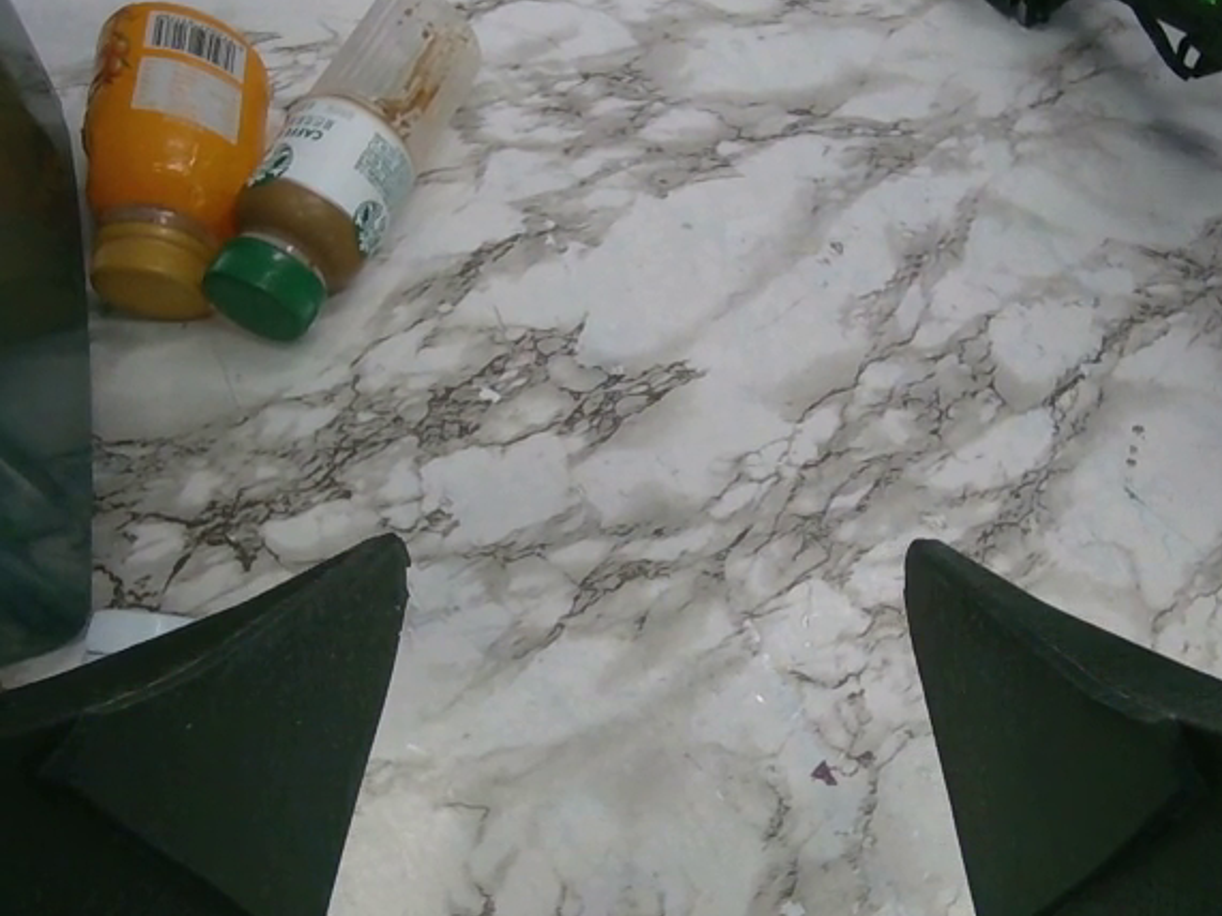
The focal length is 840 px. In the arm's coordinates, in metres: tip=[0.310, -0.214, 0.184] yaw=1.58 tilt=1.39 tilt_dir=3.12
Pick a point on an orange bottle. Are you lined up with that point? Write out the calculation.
Orange bottle: at (174, 133)
Going straight down, the gripper lands at: (591, 737)
Gap right in the picture ≈ -0.172 m
Gap up in the picture ≈ 0.200 m
Picture right, in the arm's axes = (cos(yaw), sin(yaw)) = (cos(1.58), sin(1.58)) = (-0.009, 1.000)
Picture up, in the arm's axes = (-sin(yaw), cos(yaw)) = (-1.000, -0.009)
Move = gap right * picture right + gap up * picture up = -0.172 * (-0.009, 1.000) + 0.200 * (-1.000, -0.009) = (-0.198, -0.174) m
Target = tip + move = (0.310, -0.214) + (-0.198, -0.174) = (0.112, -0.388) m
Distance to move = sqrt((-0.198)^2 + (-0.174)^2) = 0.264 m
Lined up (within 0.02 m)? 0.264 >= 0.02, so no
